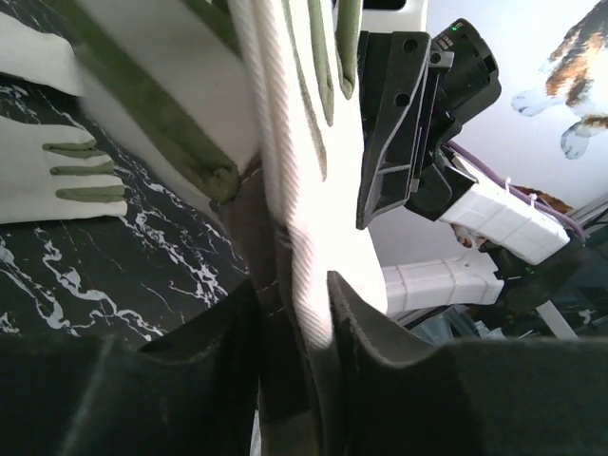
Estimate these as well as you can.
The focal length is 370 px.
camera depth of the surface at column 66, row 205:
41 centimetres
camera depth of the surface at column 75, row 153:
47 centimetres
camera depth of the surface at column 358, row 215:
18 centimetres
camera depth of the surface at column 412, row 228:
80 centimetres
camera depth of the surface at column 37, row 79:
48 centimetres
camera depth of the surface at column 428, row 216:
37 centimetres
